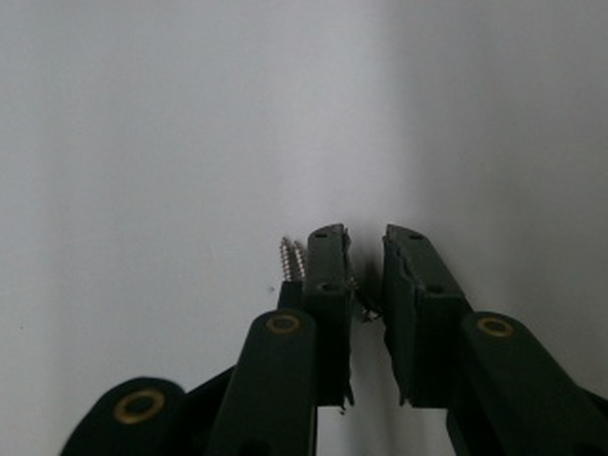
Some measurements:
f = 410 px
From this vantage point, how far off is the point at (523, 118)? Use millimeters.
115
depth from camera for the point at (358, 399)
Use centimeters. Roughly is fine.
11
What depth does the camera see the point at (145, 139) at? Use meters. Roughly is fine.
0.13
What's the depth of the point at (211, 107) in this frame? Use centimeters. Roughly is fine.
13
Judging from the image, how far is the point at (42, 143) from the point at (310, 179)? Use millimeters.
86
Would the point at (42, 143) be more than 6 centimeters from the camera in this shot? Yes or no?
Yes
